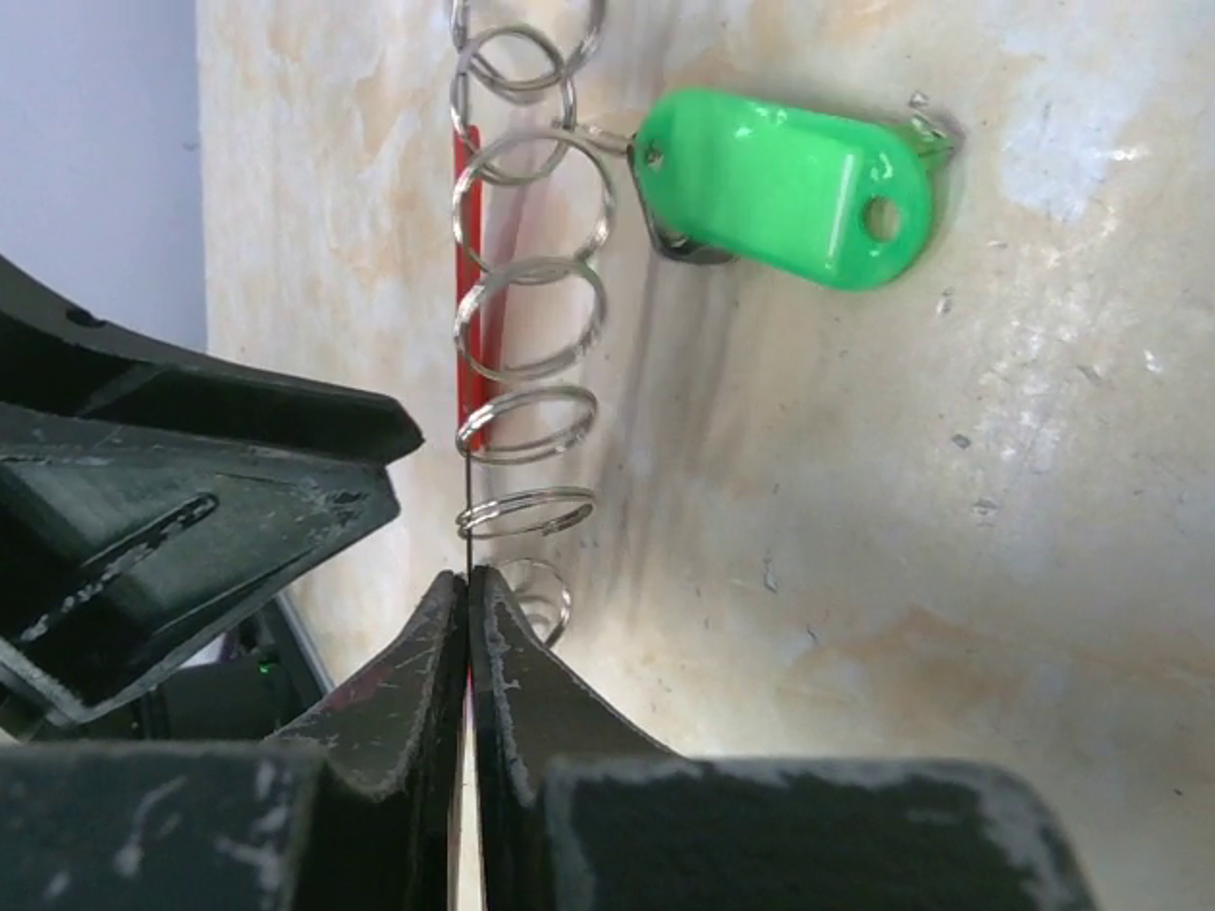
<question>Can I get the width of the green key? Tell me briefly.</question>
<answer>Somewhere near 0.8 in.</answer>
